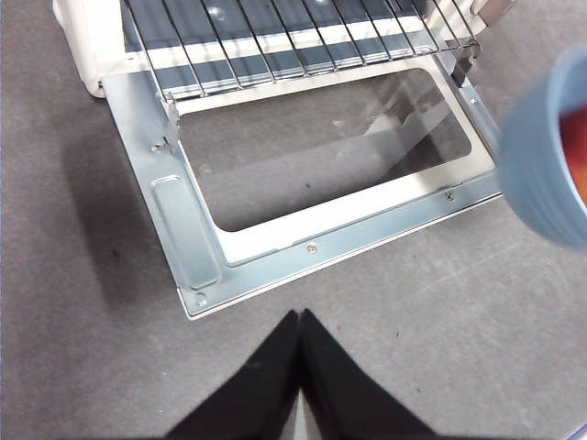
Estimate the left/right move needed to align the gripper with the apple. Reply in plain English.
From here, 176 millimeters right.
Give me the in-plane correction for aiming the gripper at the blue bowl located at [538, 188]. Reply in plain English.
Slide 141 millimeters right and 1 millimeter up.
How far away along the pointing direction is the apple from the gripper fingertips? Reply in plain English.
Roughly 171 millimeters.
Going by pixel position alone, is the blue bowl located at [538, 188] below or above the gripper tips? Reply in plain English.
The blue bowl located at [538, 188] appears above the gripper tips in the image.
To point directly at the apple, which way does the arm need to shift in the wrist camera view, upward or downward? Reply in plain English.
Up from the camera's view.
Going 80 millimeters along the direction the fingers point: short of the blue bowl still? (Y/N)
Y.
